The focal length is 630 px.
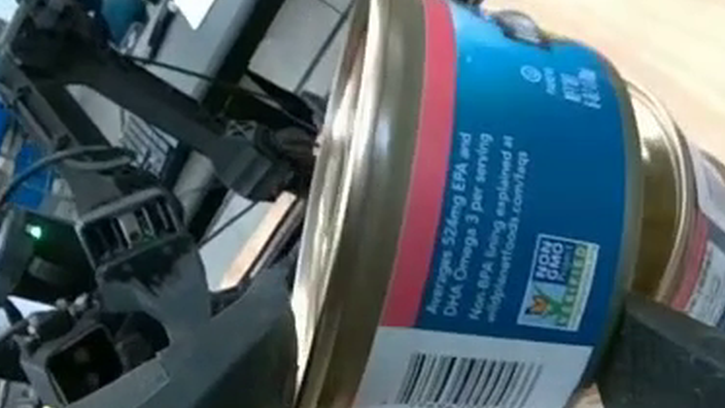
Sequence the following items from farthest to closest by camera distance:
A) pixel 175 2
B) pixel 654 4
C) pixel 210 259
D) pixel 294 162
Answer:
pixel 175 2 → pixel 210 259 → pixel 294 162 → pixel 654 4

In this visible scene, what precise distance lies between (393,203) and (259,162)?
0.639 meters

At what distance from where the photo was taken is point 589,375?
0.320 ft

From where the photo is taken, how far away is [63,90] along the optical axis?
56.7 cm

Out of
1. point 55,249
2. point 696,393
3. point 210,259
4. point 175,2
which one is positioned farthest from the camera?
point 175,2

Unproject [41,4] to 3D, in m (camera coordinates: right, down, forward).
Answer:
(-0.291, -0.181, 0.579)

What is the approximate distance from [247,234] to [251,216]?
32 mm

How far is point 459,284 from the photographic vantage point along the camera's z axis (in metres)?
0.088

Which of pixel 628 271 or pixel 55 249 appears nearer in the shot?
pixel 628 271

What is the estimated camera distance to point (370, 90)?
3.47 inches

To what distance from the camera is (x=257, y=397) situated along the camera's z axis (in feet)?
0.277

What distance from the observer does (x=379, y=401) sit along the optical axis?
0.319 ft

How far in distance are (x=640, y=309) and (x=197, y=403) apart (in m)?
0.063

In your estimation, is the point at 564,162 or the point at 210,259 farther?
the point at 210,259

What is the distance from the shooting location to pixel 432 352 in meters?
0.092

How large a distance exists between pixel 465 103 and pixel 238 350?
4.5 cm

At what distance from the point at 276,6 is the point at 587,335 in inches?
39.01

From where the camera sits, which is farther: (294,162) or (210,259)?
(210,259)

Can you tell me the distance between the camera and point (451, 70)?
0.298ft

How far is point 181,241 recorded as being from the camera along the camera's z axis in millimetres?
387

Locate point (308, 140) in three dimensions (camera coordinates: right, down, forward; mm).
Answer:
(-64, -76, 758)

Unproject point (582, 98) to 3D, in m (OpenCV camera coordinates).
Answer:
(0.034, -0.016, 0.095)
